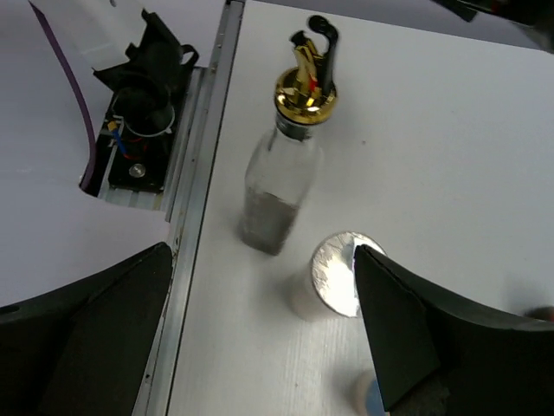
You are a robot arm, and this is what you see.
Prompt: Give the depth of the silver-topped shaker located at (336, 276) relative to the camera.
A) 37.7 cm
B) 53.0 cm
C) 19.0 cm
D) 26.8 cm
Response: D)

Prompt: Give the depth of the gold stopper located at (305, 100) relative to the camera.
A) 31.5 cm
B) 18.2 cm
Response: B)

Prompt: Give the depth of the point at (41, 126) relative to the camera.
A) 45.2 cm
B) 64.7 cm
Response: A)

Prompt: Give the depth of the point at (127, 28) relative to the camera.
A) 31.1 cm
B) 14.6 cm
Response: A)

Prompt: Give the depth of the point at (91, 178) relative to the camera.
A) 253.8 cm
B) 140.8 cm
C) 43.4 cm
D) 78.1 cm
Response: C)

